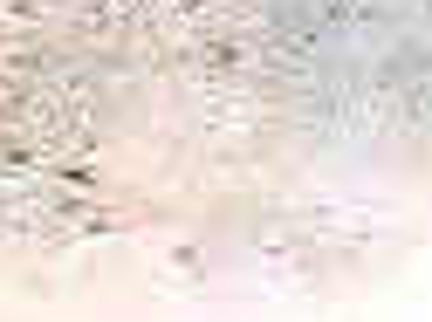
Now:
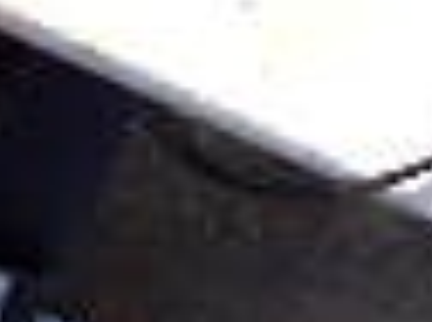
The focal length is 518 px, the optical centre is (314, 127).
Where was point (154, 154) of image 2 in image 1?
out of view
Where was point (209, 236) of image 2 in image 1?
out of view
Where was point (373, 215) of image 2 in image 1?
out of view
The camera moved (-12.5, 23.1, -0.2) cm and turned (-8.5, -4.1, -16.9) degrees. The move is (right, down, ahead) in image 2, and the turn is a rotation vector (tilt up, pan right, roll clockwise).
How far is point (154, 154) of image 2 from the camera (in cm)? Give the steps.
In image 1: out of view, so can't triangulate
Depth by eye ≈ 82.9 cm
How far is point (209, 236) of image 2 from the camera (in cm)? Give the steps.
In image 1: out of view, so can't triangulate
Depth by eye ≈ 94.3 cm
